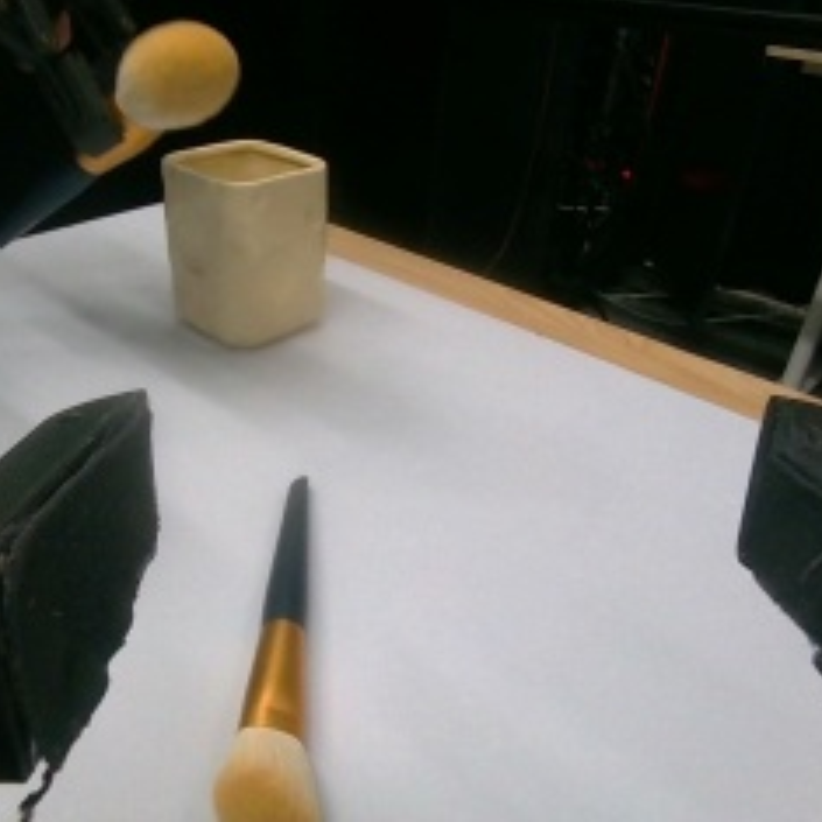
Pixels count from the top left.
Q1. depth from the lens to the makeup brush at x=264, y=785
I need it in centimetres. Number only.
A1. 22.1

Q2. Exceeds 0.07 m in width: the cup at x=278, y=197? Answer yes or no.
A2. Yes

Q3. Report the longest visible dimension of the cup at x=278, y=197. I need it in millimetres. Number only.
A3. 138

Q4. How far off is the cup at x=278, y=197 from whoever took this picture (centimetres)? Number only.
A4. 44.0

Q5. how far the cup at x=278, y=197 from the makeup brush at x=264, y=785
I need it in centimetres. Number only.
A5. 31.8

